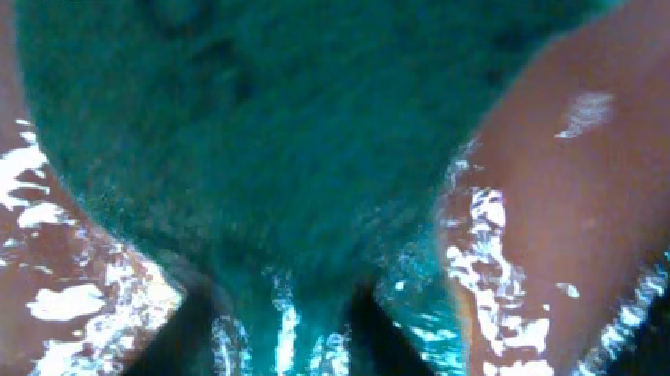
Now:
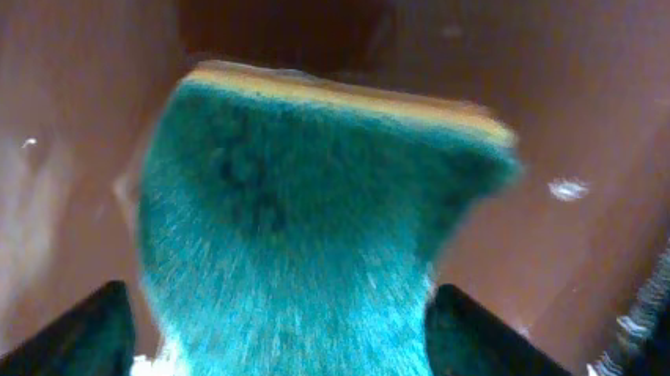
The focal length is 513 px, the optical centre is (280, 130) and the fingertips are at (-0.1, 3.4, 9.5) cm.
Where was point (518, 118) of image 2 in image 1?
out of view
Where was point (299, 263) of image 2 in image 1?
[284, 155]
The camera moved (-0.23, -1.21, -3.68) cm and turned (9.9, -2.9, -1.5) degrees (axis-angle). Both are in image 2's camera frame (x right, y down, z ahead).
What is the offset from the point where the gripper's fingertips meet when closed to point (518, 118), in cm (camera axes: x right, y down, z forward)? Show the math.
Same point in image 1: out of view, so can't triangulate
Depth ≈ 11.2 cm
Right of the camera = (x - centre x) * depth / focal length = (518 - 280) * 11.2 / 513 = 5.2 cm
Down from the camera = (y - centre y) * depth / focal length = (118 - 130) * 11.2 / 513 = -0.3 cm
From the fingertips = (right, down, depth) - fingertips = (5.2, -0.3, 11.2) - (-0.1, 3.4, 9.5) = (5.3, -3.7, 1.7) cm
Would the fingertips close on that exact spot? no
